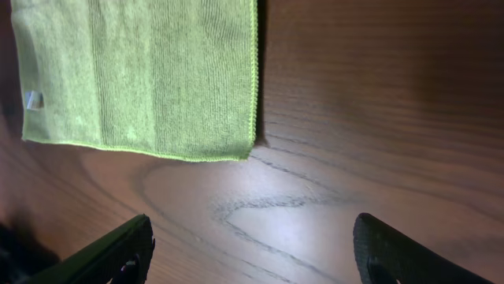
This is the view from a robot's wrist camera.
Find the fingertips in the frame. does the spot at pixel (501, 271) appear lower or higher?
Lower.
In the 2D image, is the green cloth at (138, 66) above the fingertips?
Yes.
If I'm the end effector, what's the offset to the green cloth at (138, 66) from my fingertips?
9.5 centimetres left, 3.9 centimetres up, 15.0 centimetres forward.
